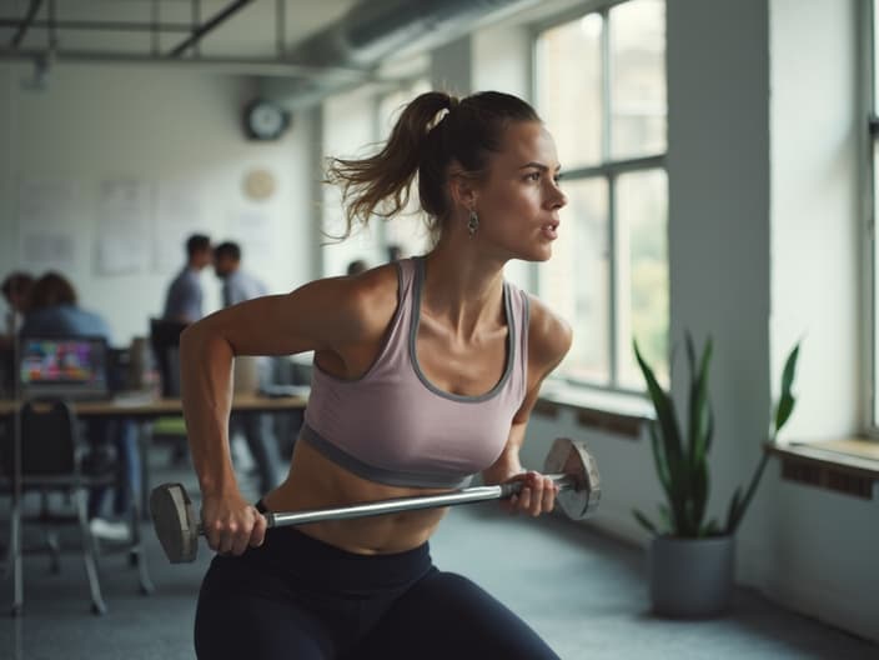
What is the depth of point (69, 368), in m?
5.137
